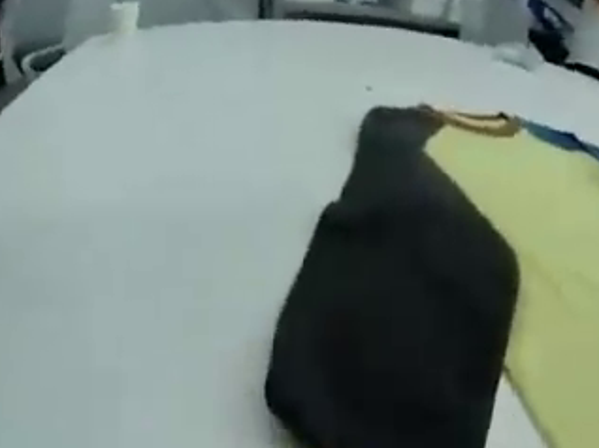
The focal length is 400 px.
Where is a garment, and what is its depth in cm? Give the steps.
Position in the image: (398, 307)
Edge pixels: (296, 281), (507, 334)
Size in pixels = √((507 - 296)² + (334 - 281)²) = 218 px
True size ≈ 11.2 cm
Distance from the camera = focal length · true size / size in pixels = 400 · 11.2 / 218 = 20.6 cm
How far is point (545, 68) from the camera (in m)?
0.980
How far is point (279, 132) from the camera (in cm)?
33.3
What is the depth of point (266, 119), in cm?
35.1
